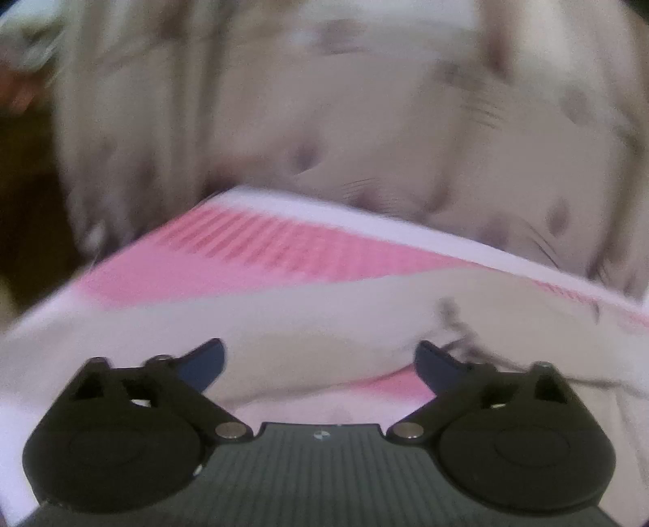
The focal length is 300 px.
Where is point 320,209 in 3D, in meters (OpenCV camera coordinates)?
(0.000, -0.113, 0.536)

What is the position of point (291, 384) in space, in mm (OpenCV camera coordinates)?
(-22, 84, 212)

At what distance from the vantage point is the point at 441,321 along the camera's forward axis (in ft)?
0.936

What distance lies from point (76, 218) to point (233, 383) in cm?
74.0

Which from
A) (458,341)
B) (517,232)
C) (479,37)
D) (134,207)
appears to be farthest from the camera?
(134,207)

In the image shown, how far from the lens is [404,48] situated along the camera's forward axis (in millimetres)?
382

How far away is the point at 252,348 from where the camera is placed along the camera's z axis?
237 mm

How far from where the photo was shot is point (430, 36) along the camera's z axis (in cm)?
35.8

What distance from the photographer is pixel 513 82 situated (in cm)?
34.9

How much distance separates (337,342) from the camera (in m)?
0.258

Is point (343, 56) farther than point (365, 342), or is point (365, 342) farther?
point (343, 56)

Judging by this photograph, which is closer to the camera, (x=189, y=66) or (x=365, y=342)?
(x=365, y=342)

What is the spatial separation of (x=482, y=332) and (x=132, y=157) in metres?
0.792

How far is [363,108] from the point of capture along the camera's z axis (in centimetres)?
45.7

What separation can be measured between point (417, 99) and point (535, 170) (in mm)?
249

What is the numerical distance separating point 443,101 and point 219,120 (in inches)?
15.26

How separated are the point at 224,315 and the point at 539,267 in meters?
0.565

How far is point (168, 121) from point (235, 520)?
1.963ft

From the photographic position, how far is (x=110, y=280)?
27.1 cm

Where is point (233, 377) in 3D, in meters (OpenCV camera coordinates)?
(-0.065, 0.078, 0.208)

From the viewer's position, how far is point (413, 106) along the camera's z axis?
1.418 ft

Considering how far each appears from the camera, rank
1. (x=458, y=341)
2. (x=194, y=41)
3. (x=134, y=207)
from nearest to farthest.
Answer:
(x=458, y=341), (x=194, y=41), (x=134, y=207)
